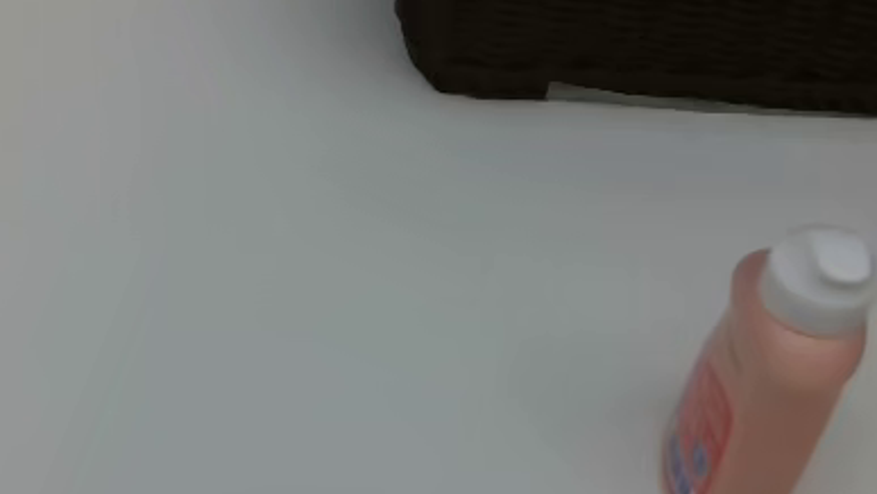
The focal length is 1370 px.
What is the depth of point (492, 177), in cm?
50.9
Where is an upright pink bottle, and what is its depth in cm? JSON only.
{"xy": [767, 409], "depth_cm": 35.3}
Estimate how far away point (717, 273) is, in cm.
48.2
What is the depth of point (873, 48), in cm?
49.3
